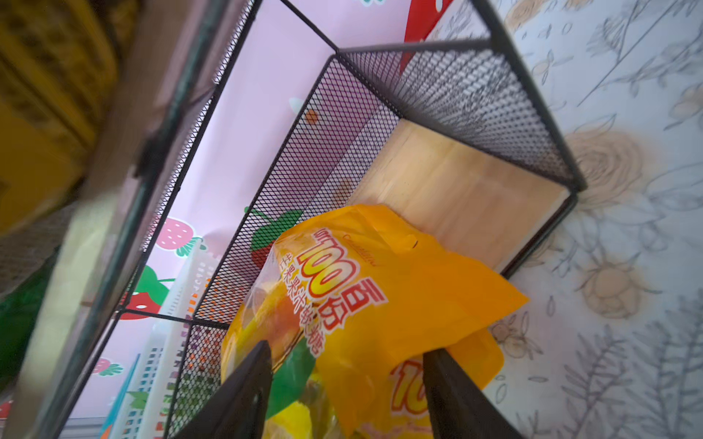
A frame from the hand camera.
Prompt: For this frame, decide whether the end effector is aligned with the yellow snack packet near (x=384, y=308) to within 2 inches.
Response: Yes.

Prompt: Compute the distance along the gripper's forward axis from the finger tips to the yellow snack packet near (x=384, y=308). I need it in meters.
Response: Approximately 0.005 meters.

